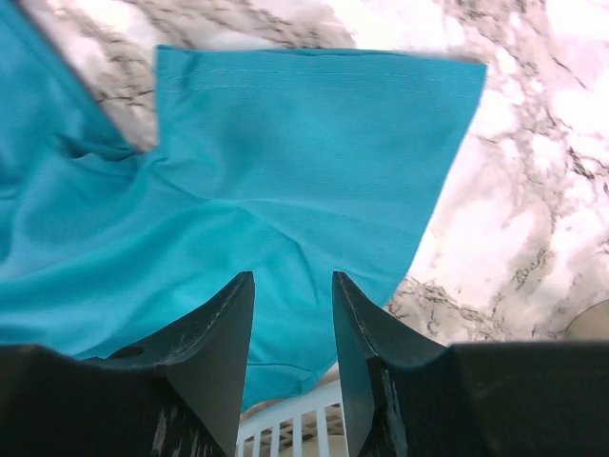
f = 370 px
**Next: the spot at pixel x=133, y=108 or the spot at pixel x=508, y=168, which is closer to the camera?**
the spot at pixel x=133, y=108

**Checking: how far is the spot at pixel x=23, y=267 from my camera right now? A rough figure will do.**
17 cm

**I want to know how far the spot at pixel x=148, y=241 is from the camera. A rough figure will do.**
20 cm

